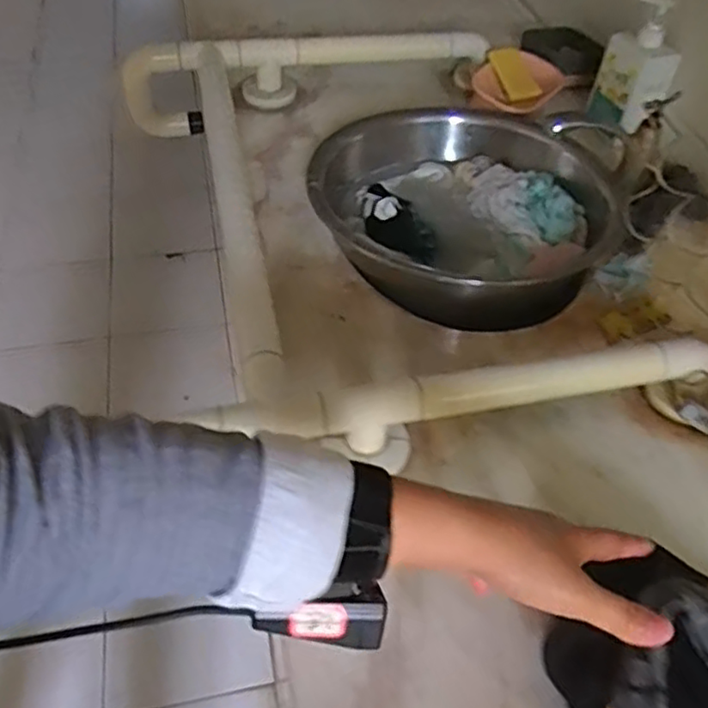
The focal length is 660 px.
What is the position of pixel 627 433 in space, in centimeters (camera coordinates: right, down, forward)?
(25.0, 7.3, 60.6)

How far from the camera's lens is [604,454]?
0.595 metres

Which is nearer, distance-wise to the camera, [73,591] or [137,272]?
[73,591]

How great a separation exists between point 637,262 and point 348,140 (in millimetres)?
366

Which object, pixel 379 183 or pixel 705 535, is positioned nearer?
pixel 705 535

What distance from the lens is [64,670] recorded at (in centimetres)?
115.1

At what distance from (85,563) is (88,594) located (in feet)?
0.060

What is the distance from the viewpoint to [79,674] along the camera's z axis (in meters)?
1.154

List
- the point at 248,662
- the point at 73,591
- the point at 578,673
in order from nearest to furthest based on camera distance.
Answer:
the point at 73,591
the point at 578,673
the point at 248,662

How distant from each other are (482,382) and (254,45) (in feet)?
1.962

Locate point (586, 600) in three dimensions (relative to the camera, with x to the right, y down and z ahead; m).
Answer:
(0.120, 0.128, 0.344)

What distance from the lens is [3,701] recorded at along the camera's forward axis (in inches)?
43.83

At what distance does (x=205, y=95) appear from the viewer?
89.9 centimetres

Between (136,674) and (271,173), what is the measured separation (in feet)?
2.975

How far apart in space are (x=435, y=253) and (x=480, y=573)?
20.18 inches

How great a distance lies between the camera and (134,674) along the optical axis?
117.1 centimetres

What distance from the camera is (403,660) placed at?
0.481 m

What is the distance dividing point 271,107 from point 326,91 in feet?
0.288

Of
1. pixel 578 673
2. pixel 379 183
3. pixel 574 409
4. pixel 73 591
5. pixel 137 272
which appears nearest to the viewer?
pixel 73 591

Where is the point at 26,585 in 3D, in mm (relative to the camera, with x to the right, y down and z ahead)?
(-124, 87, 251)

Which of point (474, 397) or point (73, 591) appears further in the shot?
point (474, 397)

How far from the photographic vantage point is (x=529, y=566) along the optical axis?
33.8cm

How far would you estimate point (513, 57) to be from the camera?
0.924 metres
